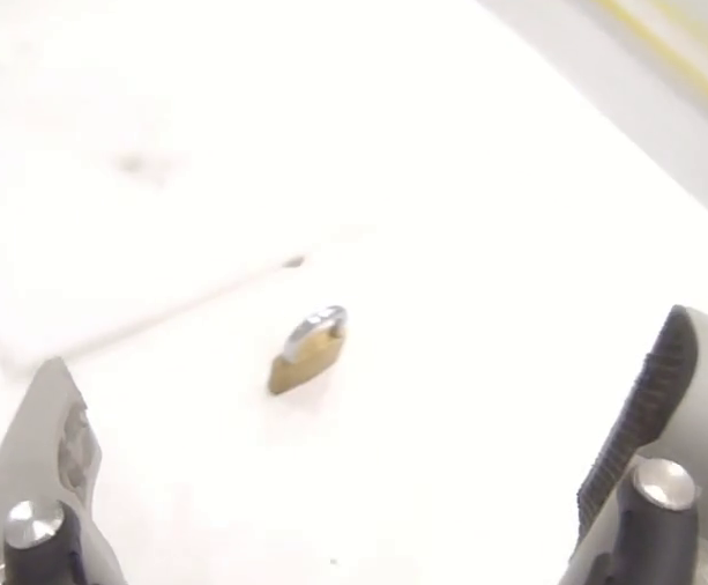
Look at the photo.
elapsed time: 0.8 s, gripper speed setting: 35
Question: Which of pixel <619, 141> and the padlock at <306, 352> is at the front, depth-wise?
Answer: The padlock at <306, 352>

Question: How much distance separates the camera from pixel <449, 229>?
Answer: 397 millimetres

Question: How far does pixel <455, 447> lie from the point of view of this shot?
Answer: 311 millimetres

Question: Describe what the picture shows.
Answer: A small brass padlock with a silver shackle rests on a bright white surface, with the two fingers of a gripper at the lower left and right edges.

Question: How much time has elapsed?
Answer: The elapsed time is 0.8 s.

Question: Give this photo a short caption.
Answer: Small padlock between gripper fingers

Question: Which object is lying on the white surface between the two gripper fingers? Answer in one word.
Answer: Padlock

